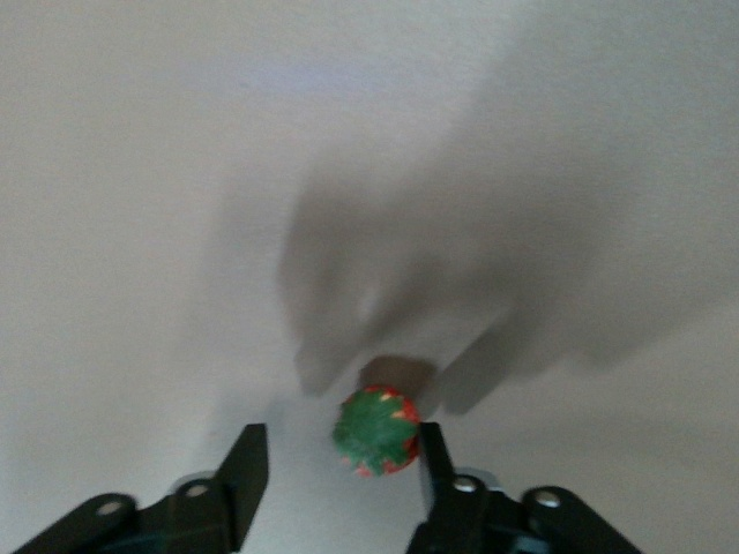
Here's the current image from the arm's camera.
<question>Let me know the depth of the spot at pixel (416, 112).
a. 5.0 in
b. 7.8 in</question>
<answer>a</answer>
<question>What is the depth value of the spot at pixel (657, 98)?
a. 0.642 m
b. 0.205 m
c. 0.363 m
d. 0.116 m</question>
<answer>d</answer>
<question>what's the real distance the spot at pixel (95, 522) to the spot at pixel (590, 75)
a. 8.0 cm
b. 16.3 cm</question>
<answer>b</answer>
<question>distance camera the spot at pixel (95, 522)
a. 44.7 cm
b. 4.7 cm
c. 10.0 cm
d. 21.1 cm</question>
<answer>c</answer>
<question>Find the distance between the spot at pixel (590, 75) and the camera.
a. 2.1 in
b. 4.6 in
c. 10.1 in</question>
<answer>b</answer>
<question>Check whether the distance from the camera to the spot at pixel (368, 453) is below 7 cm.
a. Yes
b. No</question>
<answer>b</answer>
